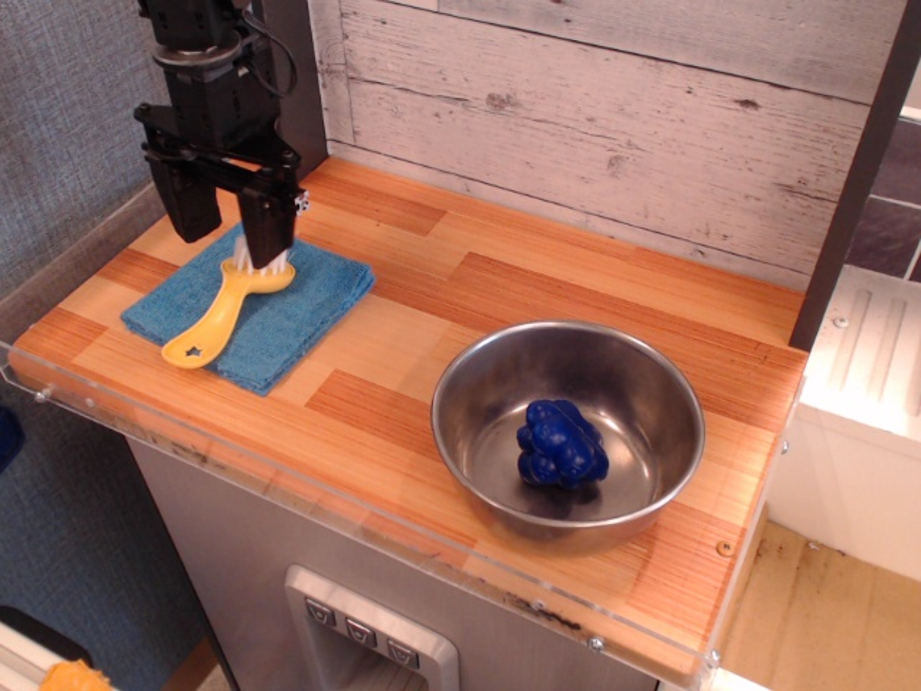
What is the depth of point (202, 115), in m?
0.405
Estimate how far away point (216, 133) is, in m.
0.409
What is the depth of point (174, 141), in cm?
44.3
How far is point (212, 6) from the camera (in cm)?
37.5
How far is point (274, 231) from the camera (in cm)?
44.7
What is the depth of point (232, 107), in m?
0.410
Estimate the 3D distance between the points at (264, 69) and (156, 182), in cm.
8.4
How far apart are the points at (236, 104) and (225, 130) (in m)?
0.013
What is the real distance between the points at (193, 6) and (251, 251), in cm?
11.9
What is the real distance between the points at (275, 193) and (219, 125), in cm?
4.0
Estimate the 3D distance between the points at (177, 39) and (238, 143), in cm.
5.4
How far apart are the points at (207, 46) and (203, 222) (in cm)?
11.5
